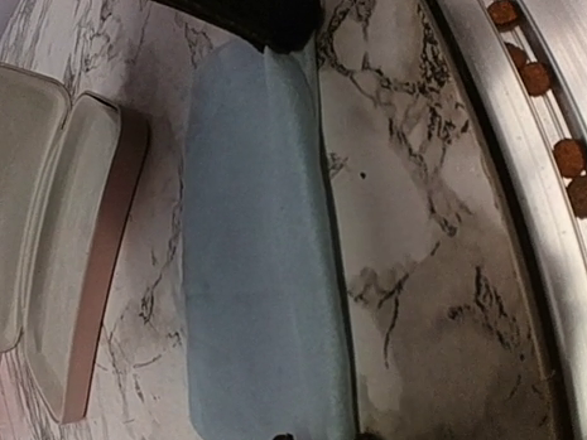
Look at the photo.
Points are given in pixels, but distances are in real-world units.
[request] The spot at (197, 4) to the spot at (47, 100), how far?
[reply] 0.145 metres
[request] Find the depth of the spot at (47, 100).
[reply] 0.188 metres
[request] I want to know how far the spot at (235, 347) is from the camera.
[reply] 0.123 metres
